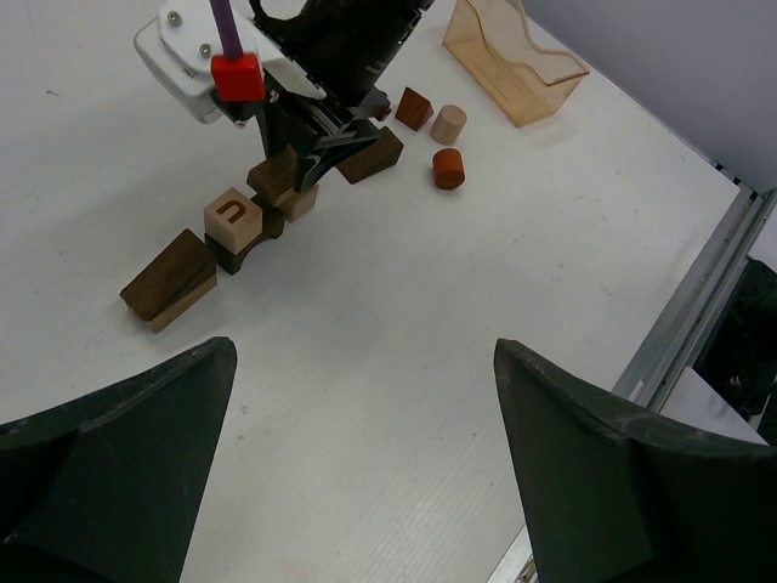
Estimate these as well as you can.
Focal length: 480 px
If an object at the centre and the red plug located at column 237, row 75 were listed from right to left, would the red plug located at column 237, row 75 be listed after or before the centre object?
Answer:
after
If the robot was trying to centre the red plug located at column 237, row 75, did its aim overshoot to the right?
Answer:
yes
